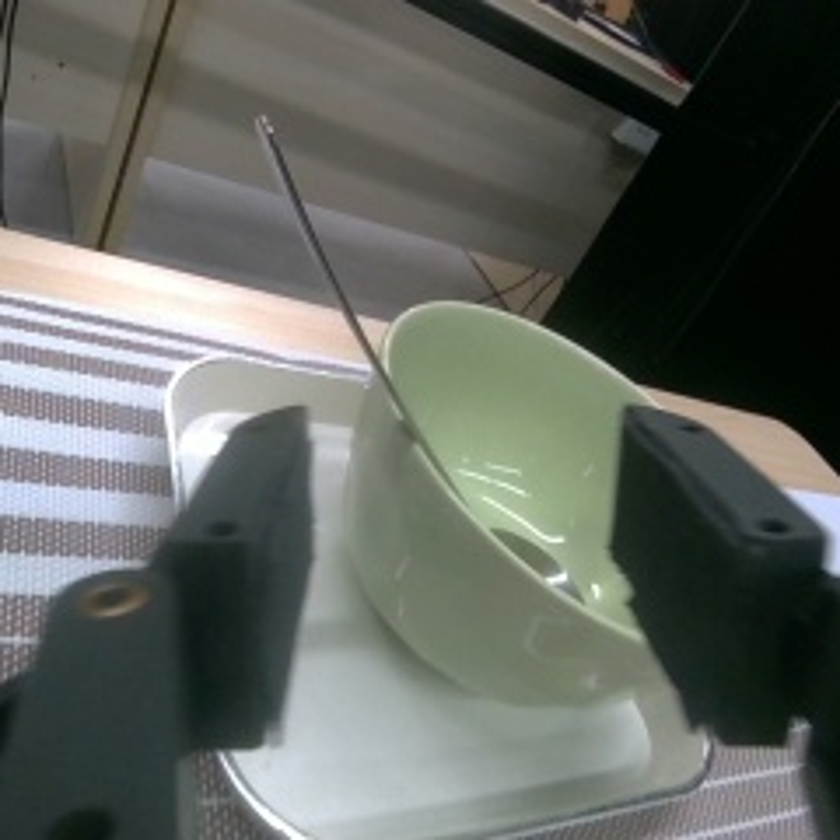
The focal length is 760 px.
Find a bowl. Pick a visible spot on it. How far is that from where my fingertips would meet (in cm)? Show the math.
Where the fingertips would meet: at (457, 470), depth ~ 11.4 cm
Bowl: at (512, 397), depth ~ 24.7 cm
Forward = object depth - fingertip depth = 24.7 - 11.4 = 13.3 cm
Right of the fingertips ~ 2.9 cm
Down from the fingertips ~ -1.5 cm
Total distance = sqrt(forward**2 + right**2 + down**2) = sqrt(13.3**2 + 2.9**2 + (-1.5)**2) = 13.7 cm
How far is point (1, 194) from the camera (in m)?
1.440
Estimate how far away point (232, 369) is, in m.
0.241
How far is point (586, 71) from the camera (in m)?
1.080
